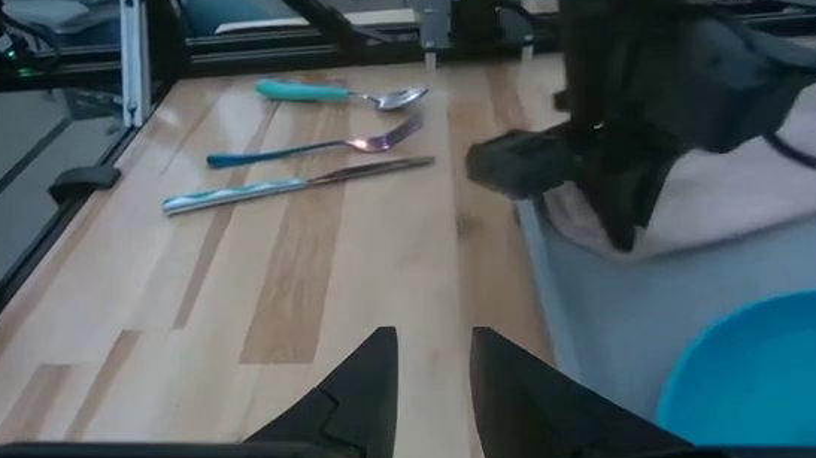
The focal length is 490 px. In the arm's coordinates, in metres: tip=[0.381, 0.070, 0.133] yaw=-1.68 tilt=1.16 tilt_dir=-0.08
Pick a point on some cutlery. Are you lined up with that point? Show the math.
Cutlery: pixel (311, 146)
Going straight down, the gripper lands: below the image
Gap right in the image ≈ -0.089 m
Gap up in the image ≈ 0.328 m
Image right, in the arm's axes = (cos(yaw), sin(yaw)) = (cos(-1.68), sin(-1.68)) = (-0.109, -0.994)
Image up, in the arm's axes = (-sin(yaw), cos(yaw)) = (0.994, -0.109)
Move = gap right * image right + gap up * image up = -0.089 * (-0.109, -0.994) + 0.328 * (0.994, -0.109) = (0.336, 0.053) m
Target = tip + move = (0.381, 0.070) + (0.336, 0.053) = (0.717, 0.123) m
Length of the move = sqrt(0.336^2 + 0.053^2) = 0.340 m
Lined up (within 0.02 m)? 0.340 >= 0.02, so no
